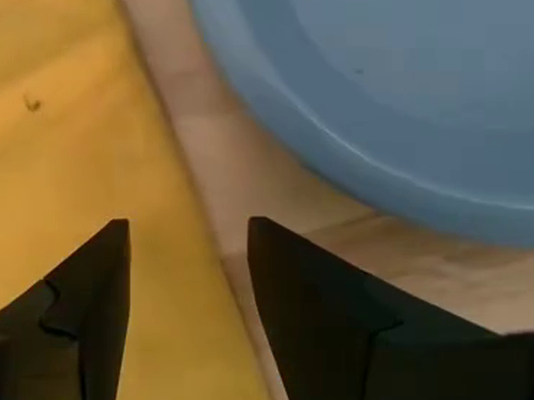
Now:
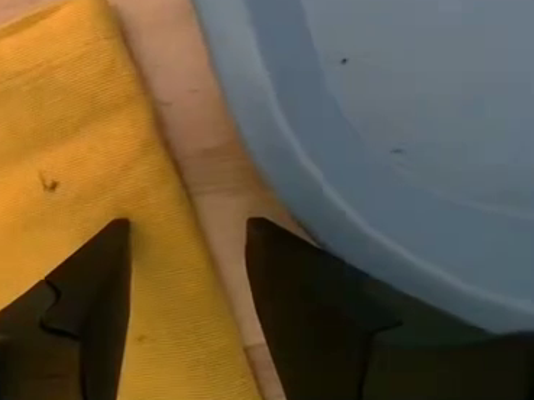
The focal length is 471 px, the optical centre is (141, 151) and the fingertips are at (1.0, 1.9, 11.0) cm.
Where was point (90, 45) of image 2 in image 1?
out of view
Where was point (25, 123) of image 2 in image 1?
[9, 47]
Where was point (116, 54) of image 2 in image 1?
out of view
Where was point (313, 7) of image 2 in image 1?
out of view
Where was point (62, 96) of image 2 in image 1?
[44, 20]
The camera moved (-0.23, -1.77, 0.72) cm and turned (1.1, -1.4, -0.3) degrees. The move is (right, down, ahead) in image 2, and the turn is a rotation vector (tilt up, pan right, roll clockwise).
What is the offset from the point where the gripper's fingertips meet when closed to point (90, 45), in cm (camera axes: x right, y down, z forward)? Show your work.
Same point in image 1: out of view, so can't triangulate
Estimated depth ~ 10.8 cm
Right of the camera = (x - centre x) * depth / focal length = (90 - 141) * 10.8 / 471 = -1.2 cm
Down from the camera = (y - centre y) * depth / focal length = (45 - 151) * 10.8 / 471 = -2.4 cm
From the fingertips = (right, down, depth) - fingertips = (-1.2, -2.4, 10.8) - (1.0, 1.9, 11.0) = (-2.2, -4.3, -0.2) cm
If I closed now, would that point be between the fingertips? no
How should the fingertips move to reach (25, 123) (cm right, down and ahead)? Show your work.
Same point in image 1: (9, 47)
Lens distortion: small
Corrected for the turn = (9, 47) rotated by (-1.1, 1.4, 0.3) degrees = (22, 56)
Parallax in y = 56 - 123 = -67 px
Pixels from centre = 56 - 151 = -95 px
Depth = (focal length * move down - pixels from centre * move ahead) / parallax = (471 * (-1.77) - (-95) * 0.72) / (-67) = (-833.67 - (-68.4)) / (-67) = -765.27 / (-67) = 11.4 cm
Right of the camera = (x - centre x) * depth / focal length = (25 - 141) * 11.4 / 471 = -2.8 cm
Down from the camera = (y - centre y) * depth / focal length = (123 - 151) * 11.4 / 471 = -0.7 cm
From the fingertips = (right, down, depth) - fingertips = (-2.8, -0.7, 11.4) - (1.0, 1.9, 11.0) = (-3.8, -2.6, 0.4) cm
If I closed now, would that point be between the fingertips? no
